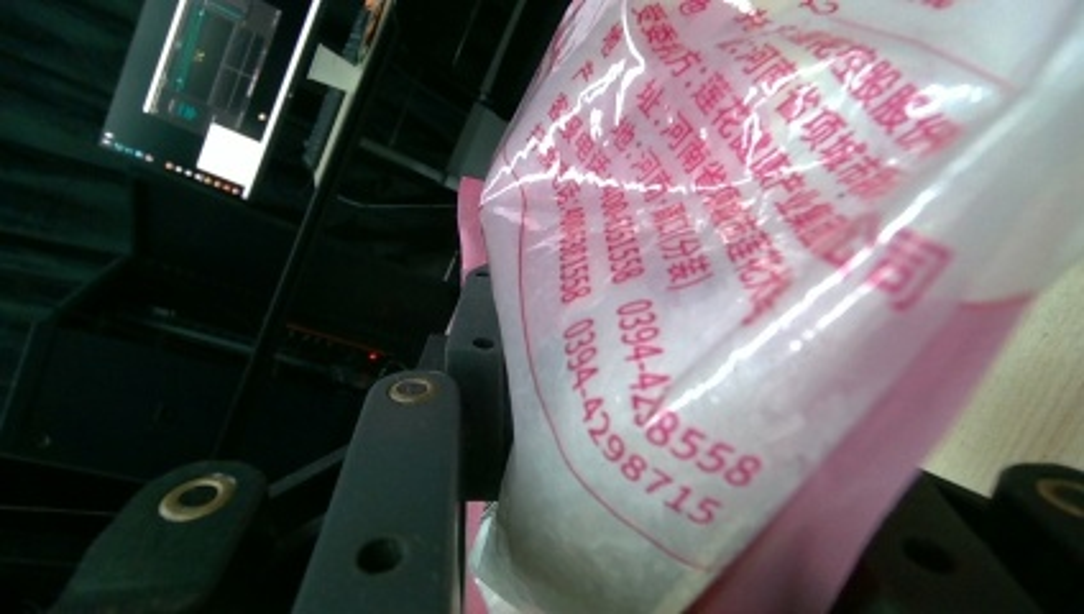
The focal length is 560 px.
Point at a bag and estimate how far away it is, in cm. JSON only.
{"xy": [717, 257], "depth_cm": 6.6}
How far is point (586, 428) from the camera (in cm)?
6.9
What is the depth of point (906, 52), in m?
0.057
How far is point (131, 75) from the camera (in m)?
1.453
